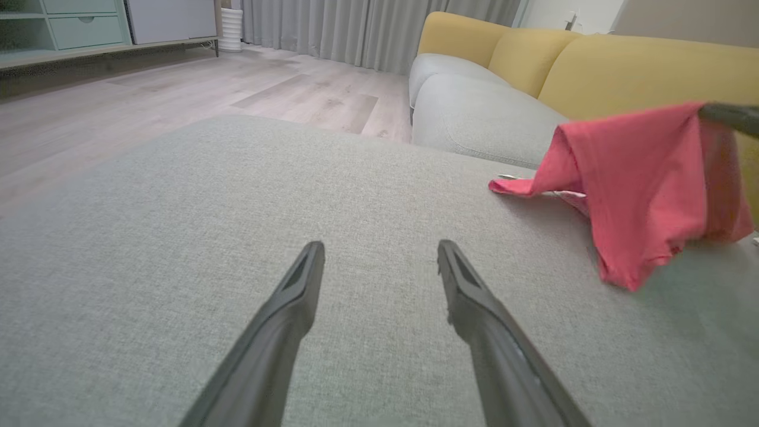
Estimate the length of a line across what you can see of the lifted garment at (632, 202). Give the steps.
Physical span ≈ 13.5 cm
Endpoints: (592, 121), (662, 264)
Span in pixels = √((662 − 592)² + (264 − 121)²) = 159 px
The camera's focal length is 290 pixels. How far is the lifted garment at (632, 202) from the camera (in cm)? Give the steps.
Depth = focal length × physical span / span in pixels = 290 × 13.5 / 159 = 24.6 cm
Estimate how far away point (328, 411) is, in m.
0.151
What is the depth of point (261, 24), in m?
3.231
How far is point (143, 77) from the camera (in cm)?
166.1
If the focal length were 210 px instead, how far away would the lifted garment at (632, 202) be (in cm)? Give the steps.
Depth = focal length × physical span / span in pixels = 210 × 13.5 / 159 = 17.8 cm
